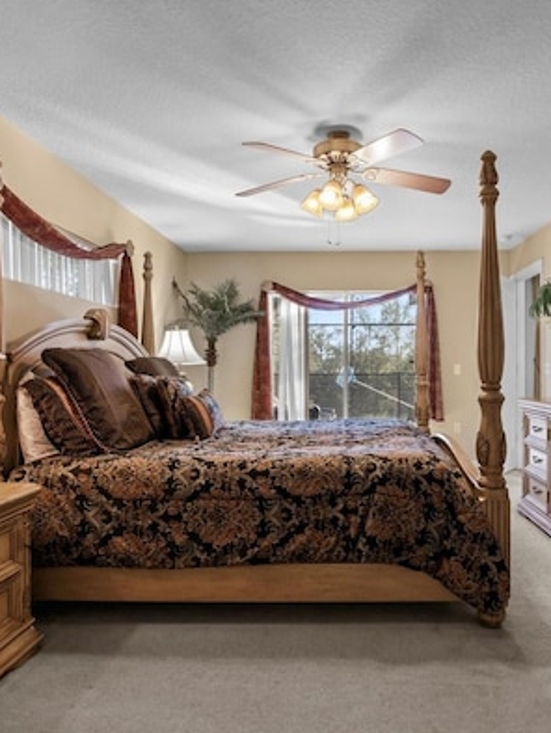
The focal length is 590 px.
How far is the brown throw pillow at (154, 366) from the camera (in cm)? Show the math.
Edge pixels: (125, 364), (178, 369)
Real span ≈ 36.1 cm
Span in pixels = sqrt((178 - 125)^2 + (369 - 364)^2) = 53 px
Distance = focal length * real span / span in pixels = 590 * 36.1 / 53 = 401.9 cm
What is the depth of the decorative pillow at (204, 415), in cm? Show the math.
Edge pixels: (193, 393), (211, 437)
Real span ≈ 28.0 cm
Span in pixels = sqrt((211 - 193)^2 + (437 - 393)^2) = 48 px
Distance = focal length * real span / span in pixels = 590 * 28.0 / 48 = 344.2 cm
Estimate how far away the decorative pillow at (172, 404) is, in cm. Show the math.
Edge pixels: (173, 377), (172, 439)
Real span ≈ 35.7 cm
Span in pixels = sqrt((173 - 172)^2 + (439 - 377)^2) = 62 px
Distance = focal length * real span / span in pixels = 590 * 35.7 / 62 = 339.7 cm
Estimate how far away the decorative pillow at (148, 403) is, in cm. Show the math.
Edge pixels: (142, 374), (161, 440)
Real span ≈ 39.4 cm
Span in pixels = sqrt((161 - 142)^2 + (440 - 374)^2) = 69 px
Distance = focal length * real span / span in pixels = 590 * 39.4 / 69 = 336.9 cm
